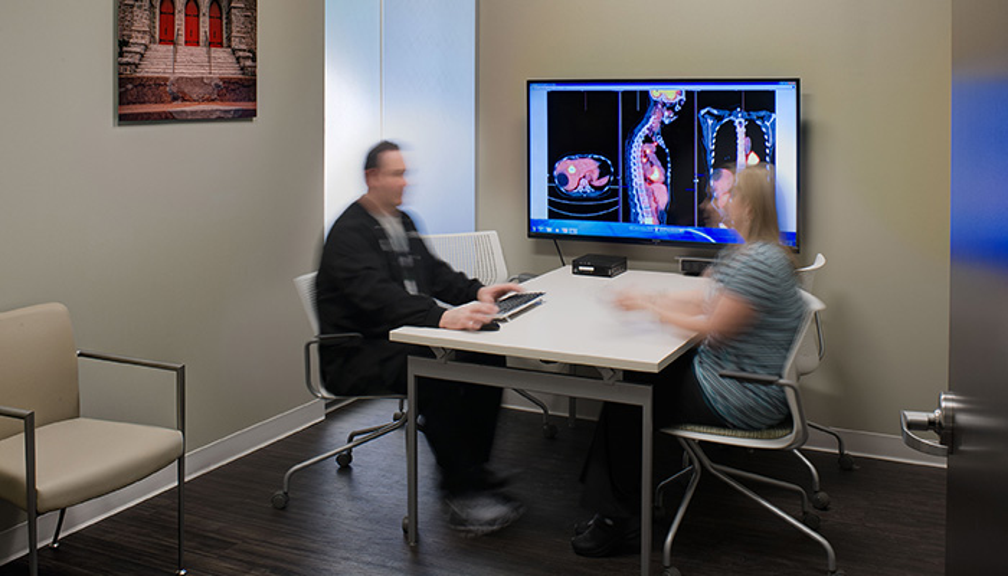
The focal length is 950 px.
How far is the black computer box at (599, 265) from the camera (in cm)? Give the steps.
Opposite edges: (571, 264), (627, 267)
Real size ≈ 26.6 cm
Size in the image = √((627 - 571)² + (267 - 264)²) = 56 px
Distance = focal length · real size / size in the image = 950 · 26.6 / 56 = 451.2 cm
